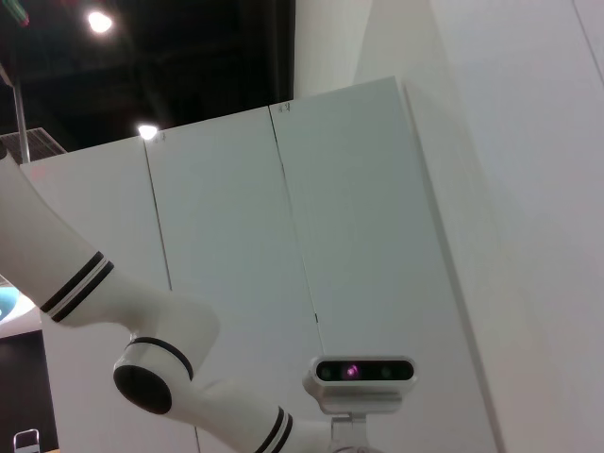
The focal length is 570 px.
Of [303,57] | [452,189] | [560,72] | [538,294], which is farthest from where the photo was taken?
[303,57]

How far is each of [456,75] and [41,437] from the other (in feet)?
16.030

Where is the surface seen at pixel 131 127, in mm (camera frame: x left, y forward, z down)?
(1630, 5302, -935)

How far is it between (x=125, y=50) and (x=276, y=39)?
1.361 metres

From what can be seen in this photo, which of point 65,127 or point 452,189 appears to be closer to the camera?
point 452,189

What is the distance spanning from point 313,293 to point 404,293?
0.813 feet

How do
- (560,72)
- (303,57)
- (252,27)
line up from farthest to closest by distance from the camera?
(252,27) > (303,57) > (560,72)

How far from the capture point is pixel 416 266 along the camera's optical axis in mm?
1566

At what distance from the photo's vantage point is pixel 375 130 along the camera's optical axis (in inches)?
64.94

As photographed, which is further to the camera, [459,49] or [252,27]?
[252,27]

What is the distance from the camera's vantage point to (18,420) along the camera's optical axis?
479.4 centimetres

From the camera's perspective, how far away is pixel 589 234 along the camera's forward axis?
802mm

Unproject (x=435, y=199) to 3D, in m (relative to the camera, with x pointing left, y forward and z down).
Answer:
(-0.353, 1.587, -0.082)

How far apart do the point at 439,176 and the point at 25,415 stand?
4577mm

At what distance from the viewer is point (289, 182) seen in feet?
5.400

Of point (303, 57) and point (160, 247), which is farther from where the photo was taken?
point (303, 57)

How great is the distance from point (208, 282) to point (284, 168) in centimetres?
39.3

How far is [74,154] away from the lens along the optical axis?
5.588 ft

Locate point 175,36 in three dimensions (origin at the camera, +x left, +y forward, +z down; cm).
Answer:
(104.5, 451.5, -151.4)

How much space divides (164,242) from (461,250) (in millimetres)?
824

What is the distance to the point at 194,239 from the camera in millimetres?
1634

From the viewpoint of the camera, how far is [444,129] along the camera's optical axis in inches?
55.34

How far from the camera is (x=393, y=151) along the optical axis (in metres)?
1.633
